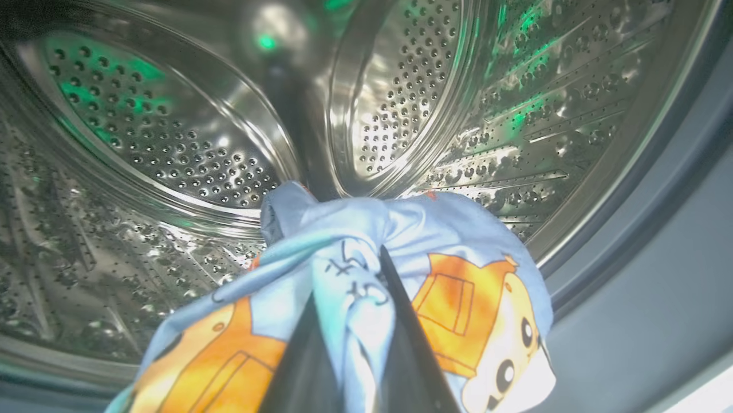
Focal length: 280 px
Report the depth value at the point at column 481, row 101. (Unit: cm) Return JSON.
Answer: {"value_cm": 30.7}
